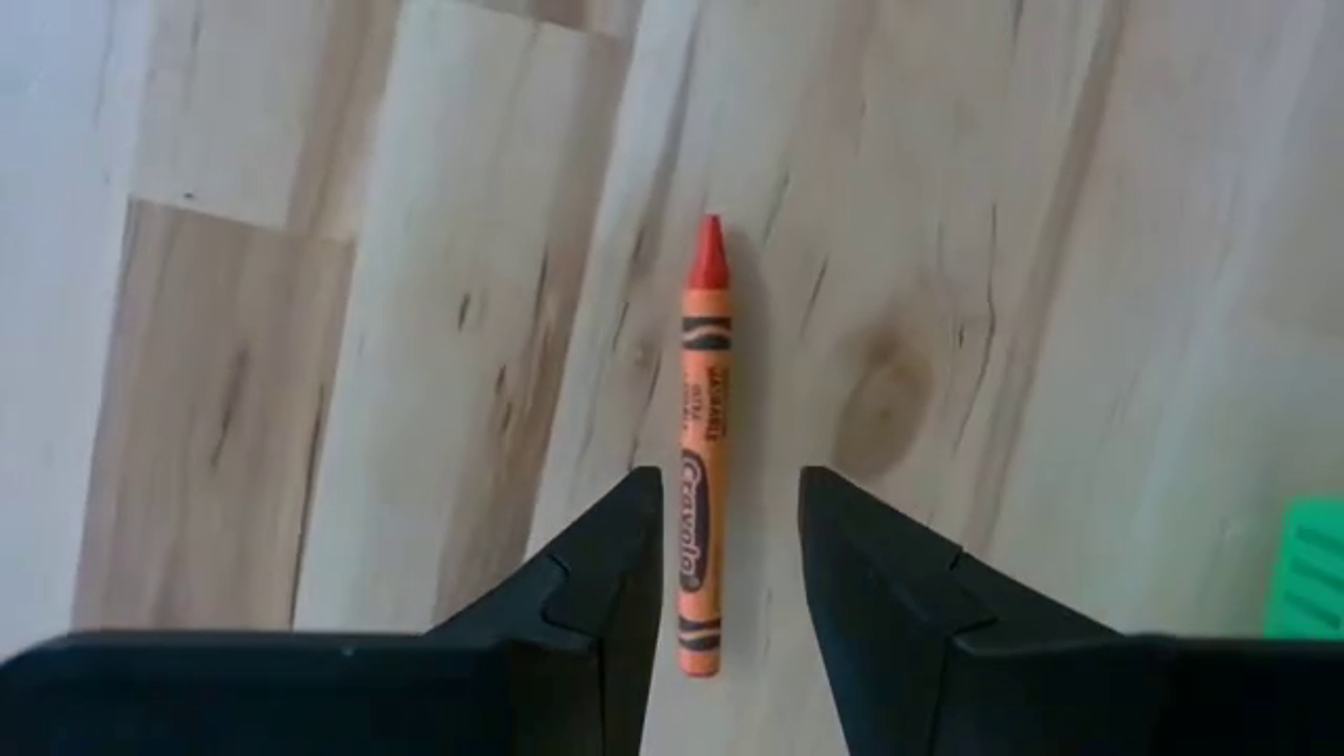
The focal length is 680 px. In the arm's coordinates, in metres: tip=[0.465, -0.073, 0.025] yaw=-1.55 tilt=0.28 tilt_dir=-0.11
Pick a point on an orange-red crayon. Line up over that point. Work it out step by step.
Orange-red crayon: at (704, 421)
Where the gripper would land: (724, 473)
Error right in the image ≈ -0.004 m
Error up in the image ≈ 0.010 m
Image right, in the arm's axes = (cos(yaw), sin(yaw)) = (cos(-1.55), sin(-1.55)) = (0.021, -1.000)
Image up, in the arm's axes = (-sin(yaw), cos(yaw)) = (1.000, 0.021)
Move = error right × image right + error up × image up = -0.004 × (0.021, -1.000) + 0.010 × (1.000, 0.021) = (0.010, 0.004) m
New position = tip + move = (0.465, -0.073) + (0.010, 0.004) = (0.475, -0.069) m
Distance to move = √(0.010² + 0.004²) = 0.011 m
Lined up to begin with (within 0.02 m)? 0.011 < 0.02, so yes
